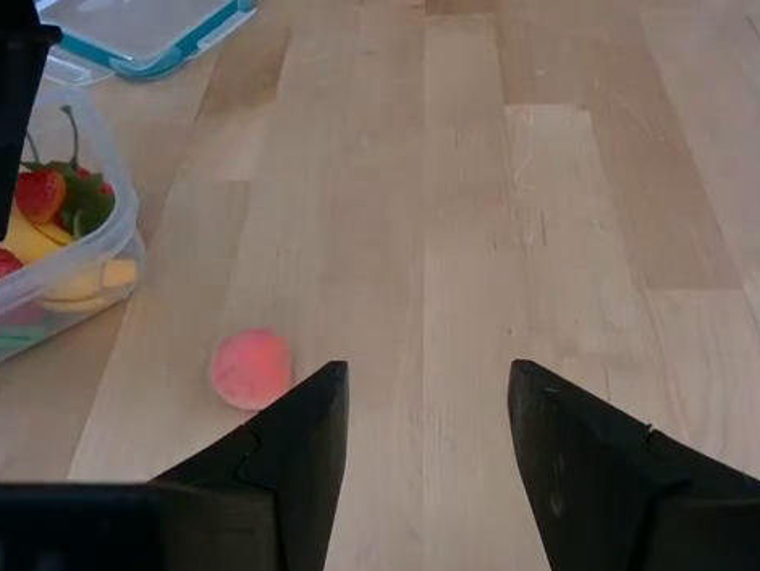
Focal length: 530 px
Is my end effector aligned on the small pink ball inside 1.8 in? Yes or no? no
Given the gripper's current pointing direction, how far ahead of the fingertips is the small pink ball, in inches? 3.3 in
